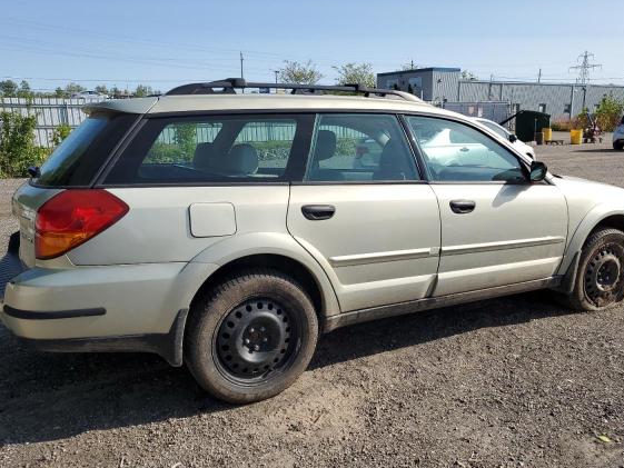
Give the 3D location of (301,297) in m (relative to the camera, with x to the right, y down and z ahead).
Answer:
(-0.06, 0.37, 3.39)

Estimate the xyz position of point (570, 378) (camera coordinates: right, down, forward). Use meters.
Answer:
(1.62, 0.91, 3.63)

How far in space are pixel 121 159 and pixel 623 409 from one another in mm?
3094

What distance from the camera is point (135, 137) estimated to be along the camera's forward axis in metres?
3.14

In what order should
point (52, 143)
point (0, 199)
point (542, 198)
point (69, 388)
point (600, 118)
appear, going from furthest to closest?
point (600, 118), point (52, 143), point (0, 199), point (542, 198), point (69, 388)

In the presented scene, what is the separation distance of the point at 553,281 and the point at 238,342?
2.59m

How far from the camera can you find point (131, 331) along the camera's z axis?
9.94 feet

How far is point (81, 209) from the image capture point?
289 centimetres

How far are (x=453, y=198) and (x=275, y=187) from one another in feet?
4.11

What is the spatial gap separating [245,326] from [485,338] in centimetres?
197

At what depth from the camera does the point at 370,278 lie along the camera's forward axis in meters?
3.62

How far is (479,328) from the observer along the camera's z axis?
4485mm

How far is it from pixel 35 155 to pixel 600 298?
14963 mm

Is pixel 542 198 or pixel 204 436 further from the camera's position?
pixel 542 198

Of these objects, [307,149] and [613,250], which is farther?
[613,250]

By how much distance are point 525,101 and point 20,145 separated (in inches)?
1795

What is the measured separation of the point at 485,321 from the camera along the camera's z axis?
4620 mm

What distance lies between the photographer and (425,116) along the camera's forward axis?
3999 mm

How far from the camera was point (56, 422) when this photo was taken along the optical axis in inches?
124

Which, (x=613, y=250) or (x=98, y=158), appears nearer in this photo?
(x=98, y=158)

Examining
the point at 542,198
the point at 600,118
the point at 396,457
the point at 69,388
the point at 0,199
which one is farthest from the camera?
the point at 600,118

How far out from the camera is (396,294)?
3754mm

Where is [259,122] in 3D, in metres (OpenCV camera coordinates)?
(-0.32, -0.68, 3.54)
